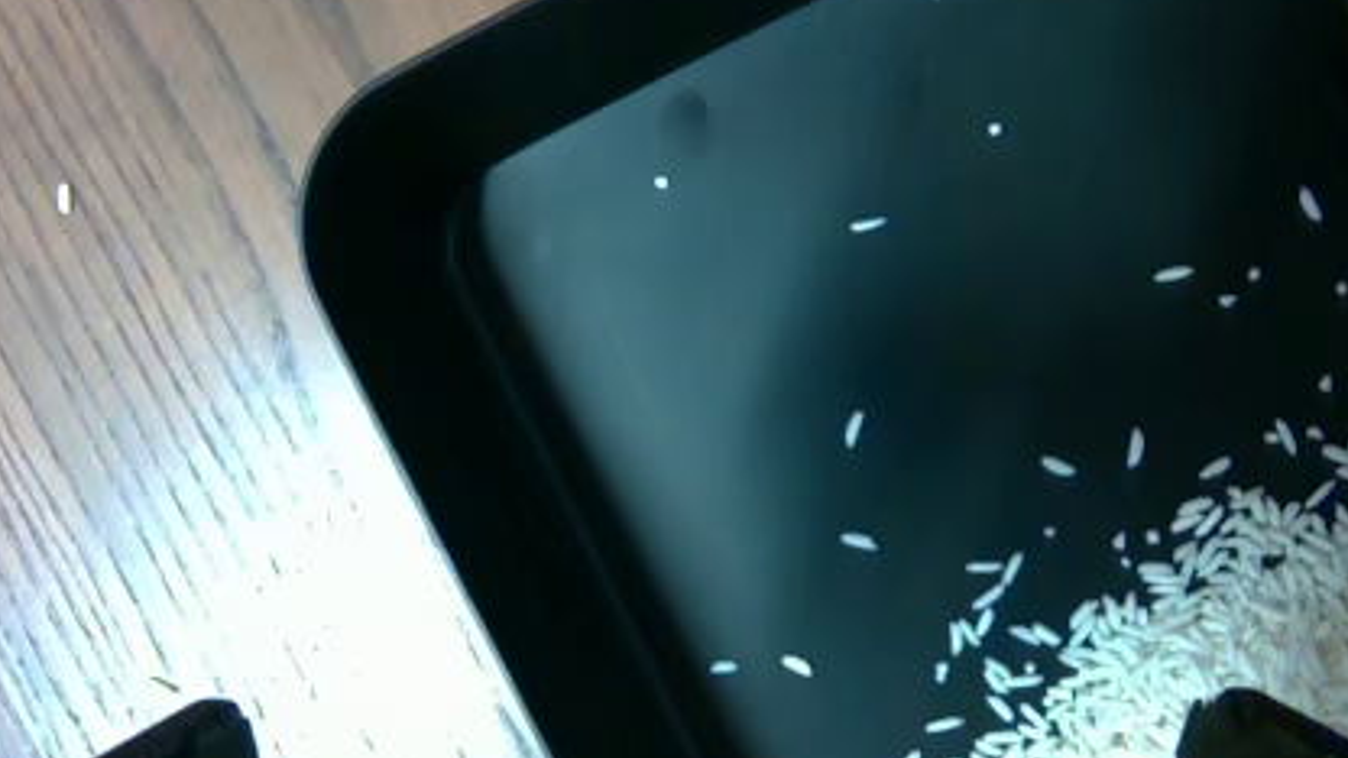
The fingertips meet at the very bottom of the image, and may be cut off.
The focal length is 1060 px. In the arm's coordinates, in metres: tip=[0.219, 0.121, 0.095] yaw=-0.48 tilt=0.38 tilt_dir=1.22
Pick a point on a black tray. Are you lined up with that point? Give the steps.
Black tray: at (1258, 11)
Spot straight below the gripper: (736, 520)
Gap right in the image ≈ 0.089 m
Gap up in the image ≈ 0.093 m
Image right, in the arm's axes = (cos(yaw), sin(yaw)) = (cos(-0.48), sin(-0.48)) = (0.887, -0.462)
Image up, in the arm's axes = (-sin(yaw), cos(yaw)) = (0.462, 0.887)
Move = gap right × image right + gap up × image up = 0.089 × (0.887, -0.462) + 0.093 × (0.462, 0.887) = (0.122, 0.041) m
Target = tip + move = (0.219, 0.121) + (0.122, 0.041) = (0.341, 0.162) m
Length of the move = √(0.122² + 0.041²) = 0.129 m
Lined up (within 0.02 m)? 0.129 ≥ 0.02, so no
